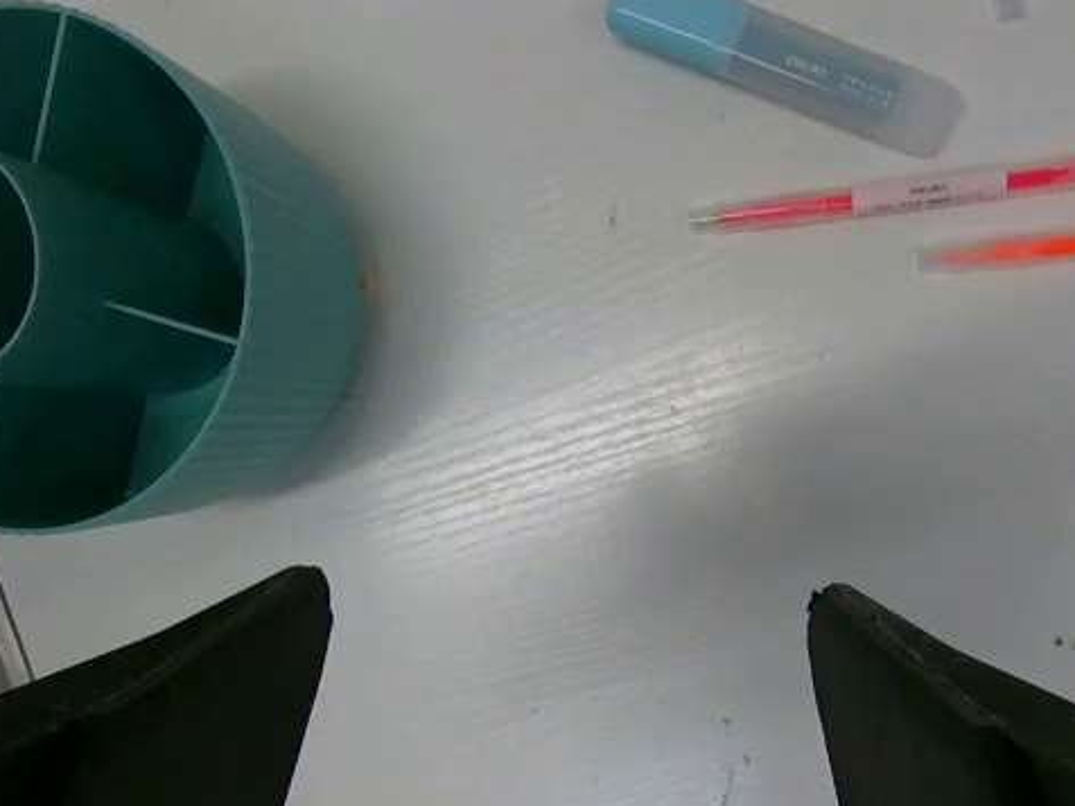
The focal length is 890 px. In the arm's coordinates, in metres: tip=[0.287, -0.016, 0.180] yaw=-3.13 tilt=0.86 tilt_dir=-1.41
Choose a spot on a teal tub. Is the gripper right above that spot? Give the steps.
Teal tub: pixel (57, 263)
Spot straight below the gripper: (663, 526)
Error right in the image ≈ -0.143 m
Error up in the image ≈ 0.072 m
Image right, in the arm's axes = (cos(yaw), sin(yaw)) = (cos(-3.13), sin(-3.13)) = (-1.000, -0.012)
Image up, in the arm's axes = (-sin(yaw), cos(yaw)) = (0.012, -1.000)
Move = error right · image right + error up · image up = -0.143 · (-1.000, -0.012) + 0.072 · (0.012, -1.000) = (0.144, -0.070) m
Target = tip + move = (0.287, -0.016) + (0.144, -0.070) = (0.431, -0.086) m
Distance to move = √(0.144² + (-0.070)²) = 0.160 m
Lined up (within 0.02 m)? 0.160 ≥ 0.02, so no
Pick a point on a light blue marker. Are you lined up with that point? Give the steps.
Light blue marker: pixel (780, 59)
Spot straight below the gripper: (663, 526)
Error right in the image ≈ 0.039 m
Error up in the image ≈ 0.153 m
Image right, in the arm's axes = (cos(yaw), sin(yaw)) = (cos(-3.13), sin(-3.13)) = (-1.000, -0.012)
Image up, in the arm's axes = (-sin(yaw), cos(yaw)) = (0.012, -1.000)
Move = error right · image right + error up · image up = 0.039 · (-1.000, -0.012) + 0.153 · (0.012, -1.000) = (-0.037, -0.153) m
Target = tip + move = (0.287, -0.016) + (-0.037, -0.153) = (0.250, -0.169) m
Distance to move = √((-0.037)² + (-0.153)²) = 0.157 m
Lined up (within 0.02 m)? 0.157 ≥ 0.02, so no
